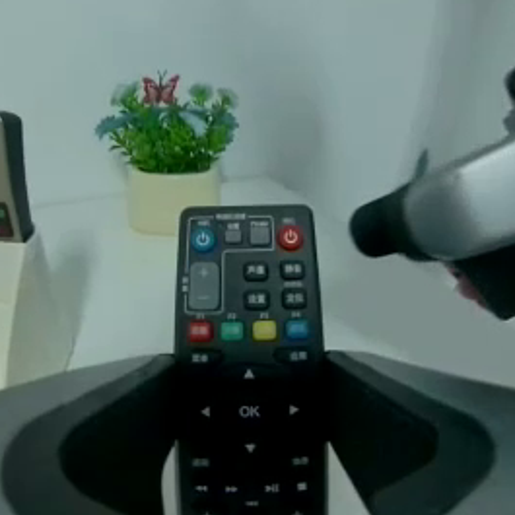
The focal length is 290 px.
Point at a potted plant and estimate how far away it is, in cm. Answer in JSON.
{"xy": [171, 140], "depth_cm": 32.9}
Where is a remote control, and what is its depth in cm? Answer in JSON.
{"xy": [249, 451], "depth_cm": 8.1}
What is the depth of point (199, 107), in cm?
34.2
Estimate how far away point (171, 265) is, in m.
0.308
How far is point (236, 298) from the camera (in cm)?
9.7
